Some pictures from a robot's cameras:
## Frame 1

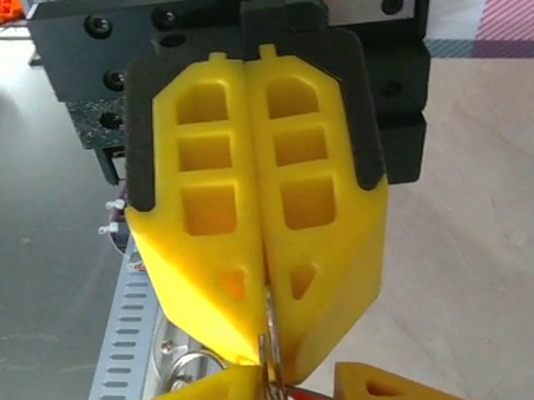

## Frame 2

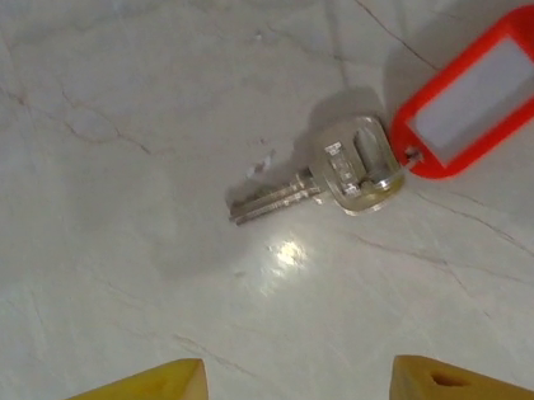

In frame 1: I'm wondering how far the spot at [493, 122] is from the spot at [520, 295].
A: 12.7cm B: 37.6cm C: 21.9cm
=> C
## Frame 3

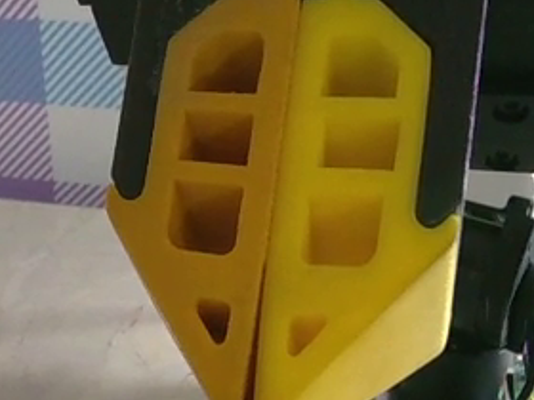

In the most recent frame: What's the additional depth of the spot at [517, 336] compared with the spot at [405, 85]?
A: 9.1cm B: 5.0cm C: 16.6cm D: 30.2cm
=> D
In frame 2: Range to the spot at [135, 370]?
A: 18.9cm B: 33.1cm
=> A
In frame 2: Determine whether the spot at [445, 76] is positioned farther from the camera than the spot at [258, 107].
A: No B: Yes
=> A
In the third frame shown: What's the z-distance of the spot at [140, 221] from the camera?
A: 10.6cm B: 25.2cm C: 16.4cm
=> A
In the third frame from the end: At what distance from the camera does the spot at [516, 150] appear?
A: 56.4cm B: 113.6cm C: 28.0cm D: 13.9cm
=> A
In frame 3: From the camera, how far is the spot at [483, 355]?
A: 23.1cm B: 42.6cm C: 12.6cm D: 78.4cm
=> B
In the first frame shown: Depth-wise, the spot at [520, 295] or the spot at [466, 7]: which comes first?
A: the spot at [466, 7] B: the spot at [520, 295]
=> B
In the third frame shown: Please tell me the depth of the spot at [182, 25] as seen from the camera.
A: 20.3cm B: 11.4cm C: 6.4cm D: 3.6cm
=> B
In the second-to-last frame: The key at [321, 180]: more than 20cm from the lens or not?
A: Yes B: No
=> B
